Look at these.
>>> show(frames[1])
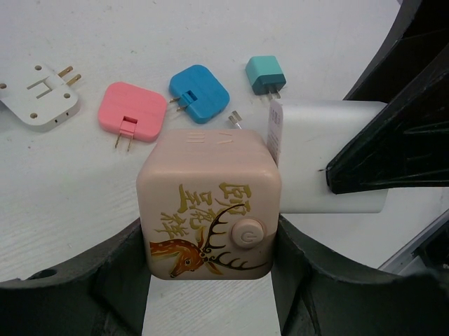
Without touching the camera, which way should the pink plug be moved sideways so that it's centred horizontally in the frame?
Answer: right
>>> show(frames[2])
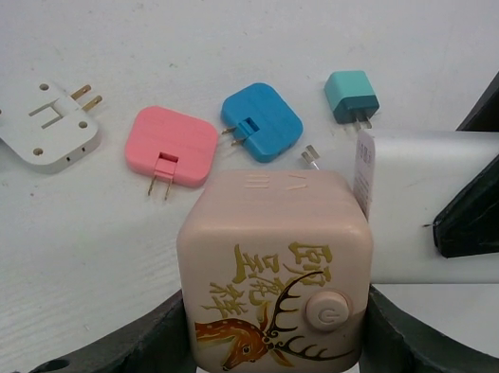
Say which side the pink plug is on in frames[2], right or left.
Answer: left
